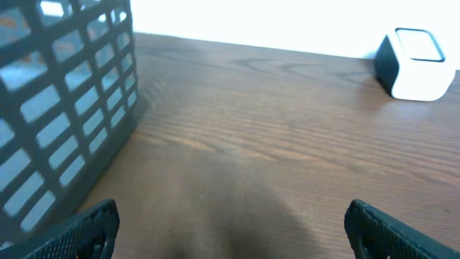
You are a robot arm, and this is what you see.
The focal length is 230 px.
fingertip-to-large grey plastic basket @ x=69, y=76 lateral offset (cm):
11 left
jaw tips to the large grey plastic basket @ x=69, y=76 forward along the gripper's axis (cm):
9
up/down move to align with the large grey plastic basket @ x=69, y=76 (tool frame) (cm):
3 up
